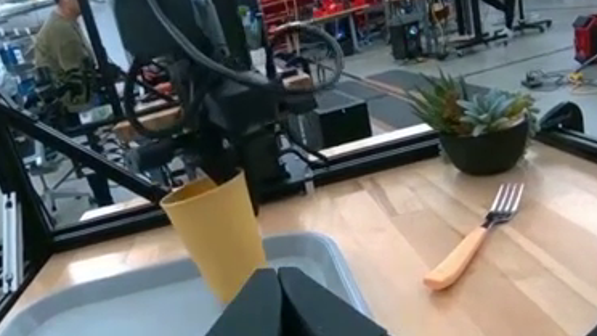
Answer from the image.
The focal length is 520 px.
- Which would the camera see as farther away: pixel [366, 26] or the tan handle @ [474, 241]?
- pixel [366, 26]
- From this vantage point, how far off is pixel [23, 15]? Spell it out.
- fifteen feet
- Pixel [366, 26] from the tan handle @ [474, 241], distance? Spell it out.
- seventeen feet
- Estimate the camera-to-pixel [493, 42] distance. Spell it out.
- eighteen feet
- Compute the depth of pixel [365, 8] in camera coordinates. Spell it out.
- eighteen feet
